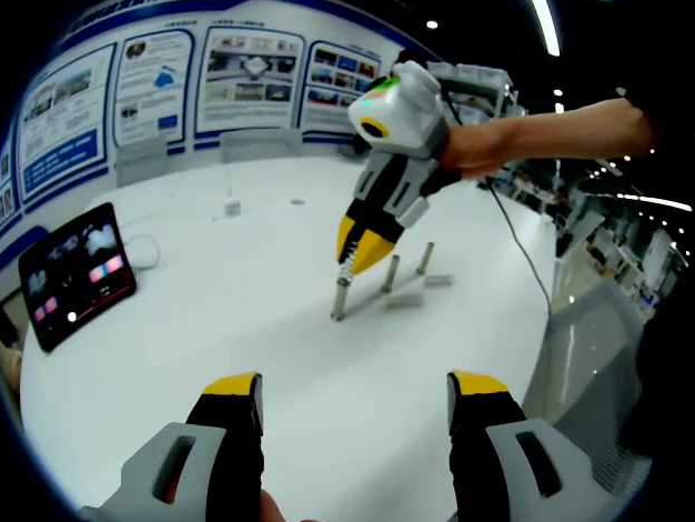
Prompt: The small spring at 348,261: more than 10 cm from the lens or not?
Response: yes

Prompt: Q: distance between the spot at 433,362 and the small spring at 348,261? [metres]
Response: The Euclidean distance from the spot at 433,362 to the small spring at 348,261 measures 0.149 m.

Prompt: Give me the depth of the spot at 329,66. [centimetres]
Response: In camera coordinates, the spot at 329,66 has a depth of 177.9 cm.

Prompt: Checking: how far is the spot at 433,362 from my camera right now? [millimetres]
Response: The spot at 433,362 is at a depth of 236 mm.

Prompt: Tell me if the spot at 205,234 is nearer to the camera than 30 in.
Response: yes

